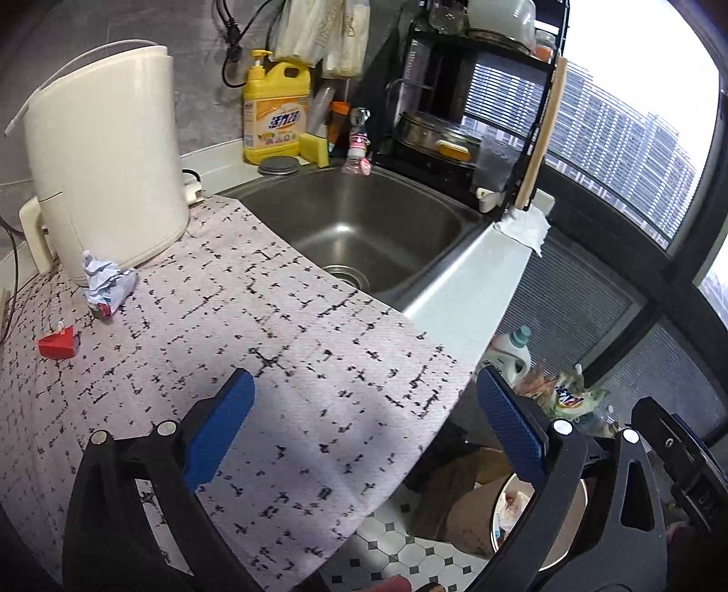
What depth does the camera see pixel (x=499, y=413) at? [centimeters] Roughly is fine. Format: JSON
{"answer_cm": 9}
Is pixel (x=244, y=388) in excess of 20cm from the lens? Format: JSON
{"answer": false}
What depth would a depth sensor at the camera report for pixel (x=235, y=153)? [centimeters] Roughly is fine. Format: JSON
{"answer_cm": 50}
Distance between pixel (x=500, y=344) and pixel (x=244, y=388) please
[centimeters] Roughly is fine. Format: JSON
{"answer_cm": 83}
